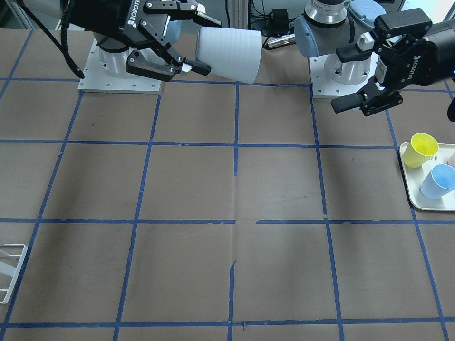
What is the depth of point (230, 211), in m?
0.864
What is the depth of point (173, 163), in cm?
93.1
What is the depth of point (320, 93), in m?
1.081
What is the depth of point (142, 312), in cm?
73.5
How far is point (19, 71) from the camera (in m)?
1.083
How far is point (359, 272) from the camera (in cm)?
80.0
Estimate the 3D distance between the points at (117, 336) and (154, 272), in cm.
14.8
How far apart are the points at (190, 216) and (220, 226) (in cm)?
8.4
